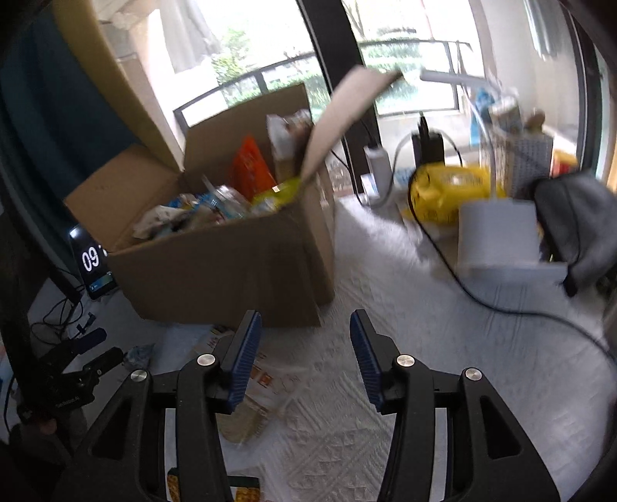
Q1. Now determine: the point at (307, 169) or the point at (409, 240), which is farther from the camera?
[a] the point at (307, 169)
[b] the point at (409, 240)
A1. b

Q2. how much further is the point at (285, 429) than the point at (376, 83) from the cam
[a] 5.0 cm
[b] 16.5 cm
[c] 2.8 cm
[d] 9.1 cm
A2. c

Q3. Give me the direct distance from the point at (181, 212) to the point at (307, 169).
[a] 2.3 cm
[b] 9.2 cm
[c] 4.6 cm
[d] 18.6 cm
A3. d

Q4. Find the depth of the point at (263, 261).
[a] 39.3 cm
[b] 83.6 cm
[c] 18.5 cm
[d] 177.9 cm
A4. c

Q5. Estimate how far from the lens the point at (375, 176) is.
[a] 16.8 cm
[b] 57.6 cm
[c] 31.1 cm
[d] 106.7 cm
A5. c

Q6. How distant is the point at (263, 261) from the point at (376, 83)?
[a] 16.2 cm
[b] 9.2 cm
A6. a

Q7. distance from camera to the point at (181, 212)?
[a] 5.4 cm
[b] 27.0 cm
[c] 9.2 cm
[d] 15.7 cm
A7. b

